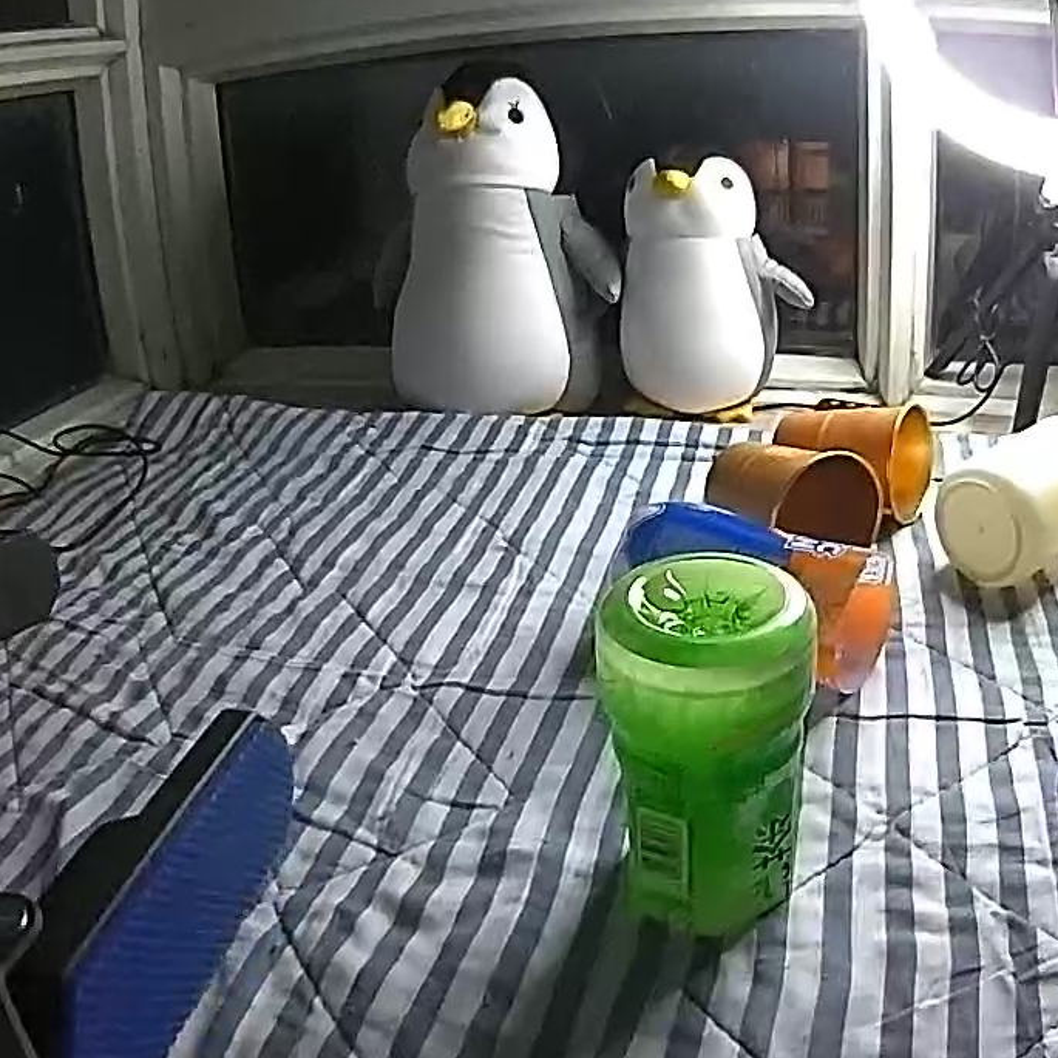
Question: Not the length, the width: how wide is the green translucent plastic cup? Answer in a sentence.
Answer: Side to side, the width of the green translucent plastic cup is about 58 mm.

